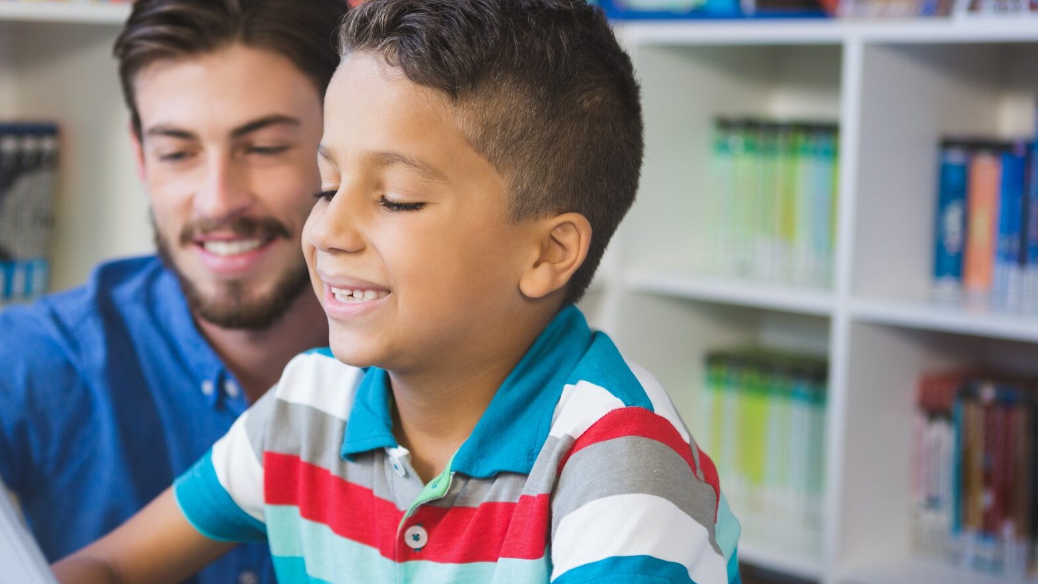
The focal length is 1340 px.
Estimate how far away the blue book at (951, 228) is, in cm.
213.7
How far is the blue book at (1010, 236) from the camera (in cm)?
206.1
